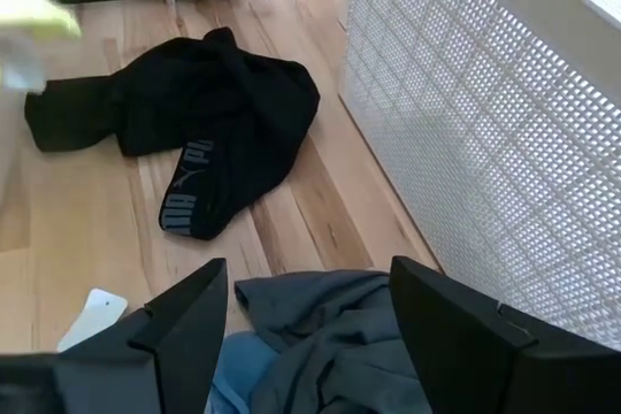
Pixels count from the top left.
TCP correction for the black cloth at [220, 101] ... left by 7.0 cm, up by 2.4 cm
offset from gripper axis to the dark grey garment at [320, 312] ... right by 1.6 cm, down by 10.1 cm
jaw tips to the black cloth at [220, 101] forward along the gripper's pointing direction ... 27.8 cm
